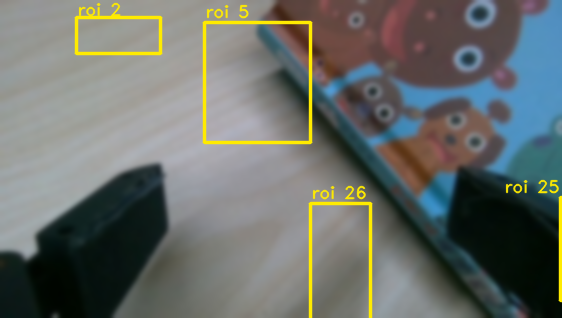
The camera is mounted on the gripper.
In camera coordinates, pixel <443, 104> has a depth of 95 millimeters.
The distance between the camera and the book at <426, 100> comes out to 97 millimeters.
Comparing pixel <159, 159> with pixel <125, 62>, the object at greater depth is pixel <125, 62>.
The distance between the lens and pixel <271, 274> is 105 millimeters.
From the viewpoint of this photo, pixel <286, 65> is 123 millimeters away.
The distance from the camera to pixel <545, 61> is 87 millimeters.
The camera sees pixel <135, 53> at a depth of 143 millimeters.
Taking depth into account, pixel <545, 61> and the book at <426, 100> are 34 millimeters apart.
